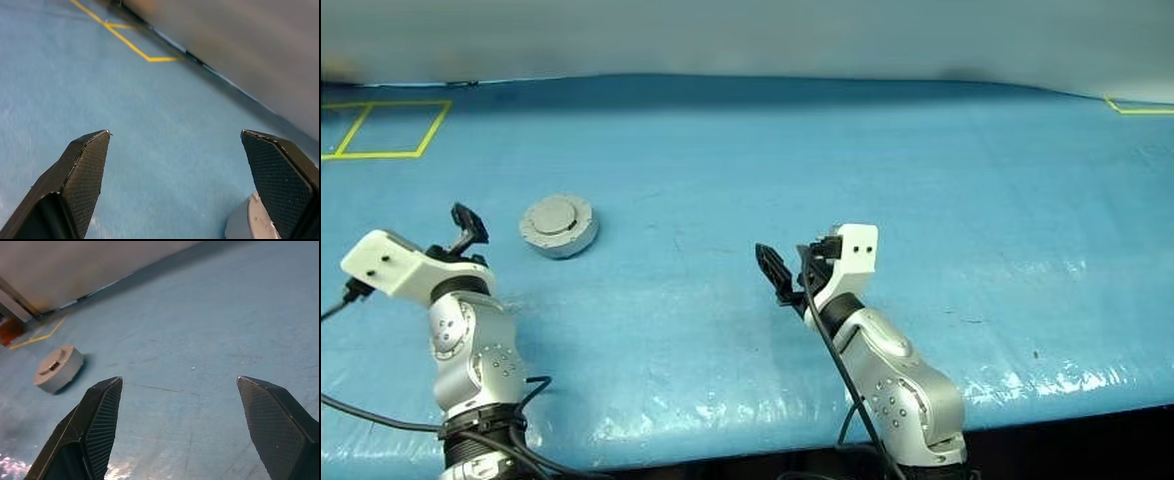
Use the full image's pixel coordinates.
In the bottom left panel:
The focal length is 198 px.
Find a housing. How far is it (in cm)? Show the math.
Pixel: (58, 368)
Opposite edges: (39, 387), (77, 350)
Apparent span = sqrt((77 - 39)^2 + (387 - 350)^2) = 53 px
Real span ≈ 8.7 cm
Depth = focal length * real span / apparent span = 198 * 8.7 / 53 = 32.5 cm
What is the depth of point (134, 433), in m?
0.202
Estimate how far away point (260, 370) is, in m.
0.177
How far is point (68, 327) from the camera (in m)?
0.606
